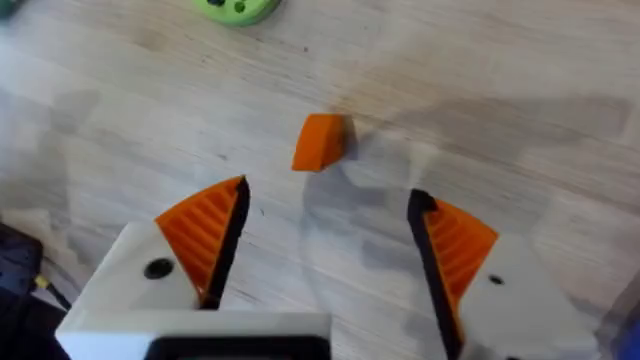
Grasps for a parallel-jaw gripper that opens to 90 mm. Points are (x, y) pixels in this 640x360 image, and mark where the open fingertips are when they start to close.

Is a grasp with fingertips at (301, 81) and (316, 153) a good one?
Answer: No

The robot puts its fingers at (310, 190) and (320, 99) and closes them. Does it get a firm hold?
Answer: Yes

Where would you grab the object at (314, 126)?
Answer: [[289, 140], [345, 139]]

